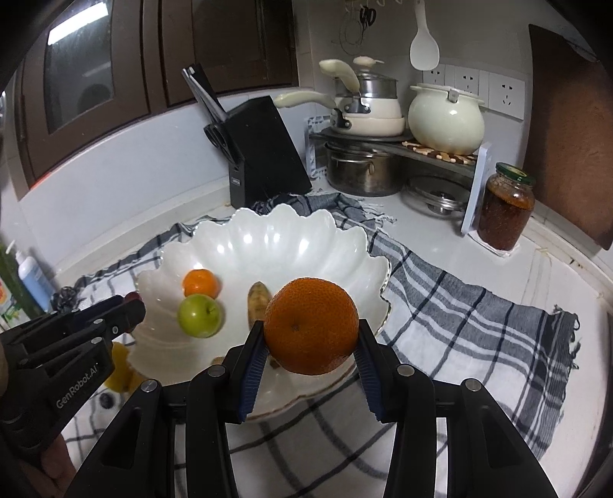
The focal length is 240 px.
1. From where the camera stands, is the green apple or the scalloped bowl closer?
green apple
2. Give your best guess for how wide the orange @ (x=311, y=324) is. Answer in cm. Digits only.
4.3
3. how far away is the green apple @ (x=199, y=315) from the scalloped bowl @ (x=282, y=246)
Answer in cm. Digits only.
15.4
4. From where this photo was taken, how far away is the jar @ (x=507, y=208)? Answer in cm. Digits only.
28.1
